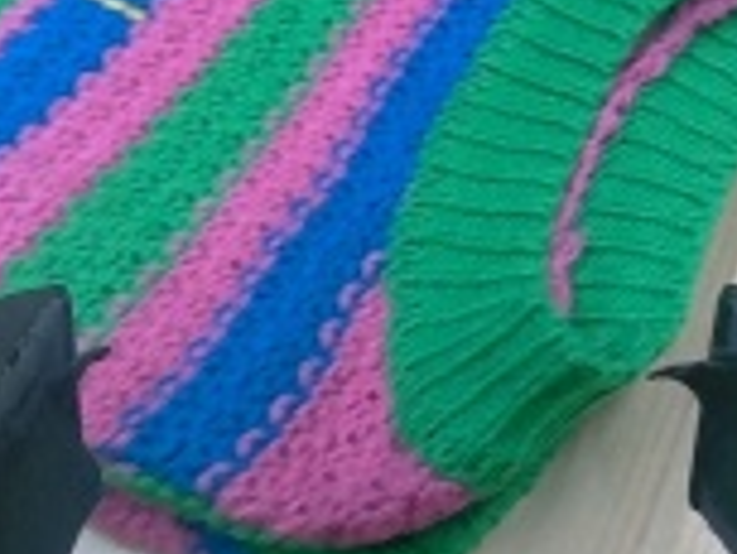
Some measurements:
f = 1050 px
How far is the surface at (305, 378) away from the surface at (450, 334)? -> 2.0cm
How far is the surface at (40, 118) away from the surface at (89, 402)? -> 4.9cm
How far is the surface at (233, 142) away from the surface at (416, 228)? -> 3.1cm
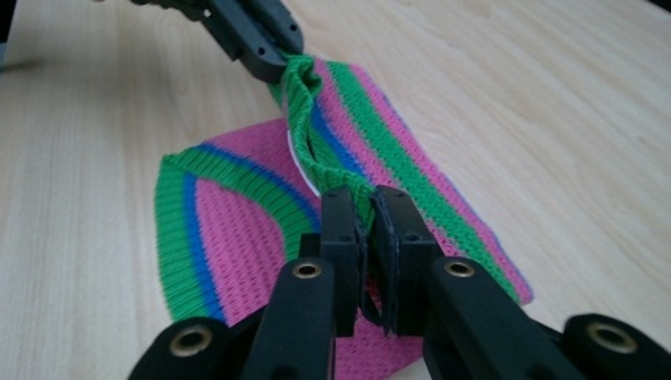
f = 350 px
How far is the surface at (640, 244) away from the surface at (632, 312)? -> 4.5cm
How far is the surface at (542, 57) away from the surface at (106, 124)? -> 35.0cm
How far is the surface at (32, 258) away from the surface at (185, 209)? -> 7.8cm
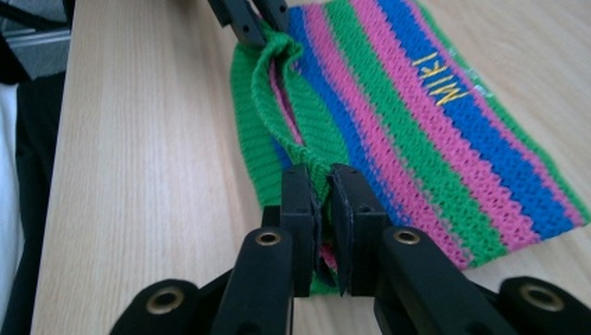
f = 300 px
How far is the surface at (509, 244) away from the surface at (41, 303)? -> 19.6cm
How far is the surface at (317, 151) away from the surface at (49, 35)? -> 132.1cm
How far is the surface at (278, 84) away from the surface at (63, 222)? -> 12.4cm
